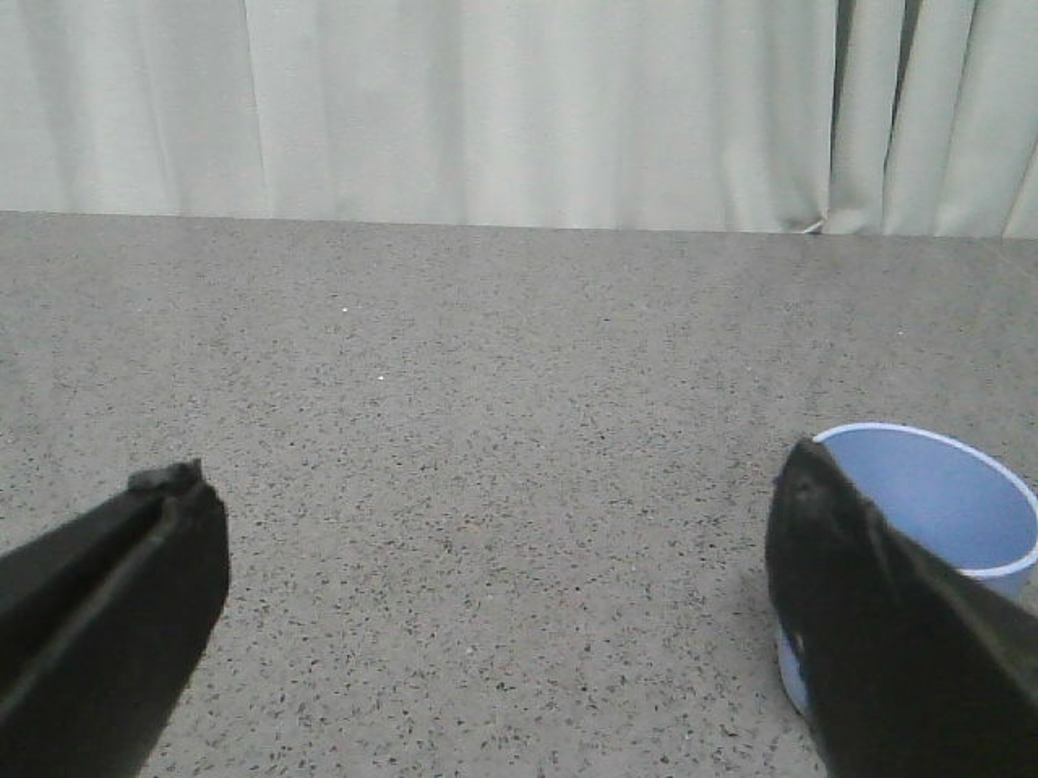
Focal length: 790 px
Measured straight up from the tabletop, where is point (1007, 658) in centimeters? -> 22.8 cm
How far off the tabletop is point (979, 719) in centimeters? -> 22.2 cm
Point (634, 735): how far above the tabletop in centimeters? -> 0.0 cm
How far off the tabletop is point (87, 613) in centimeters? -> 22.4 cm
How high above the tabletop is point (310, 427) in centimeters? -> 0.0 cm
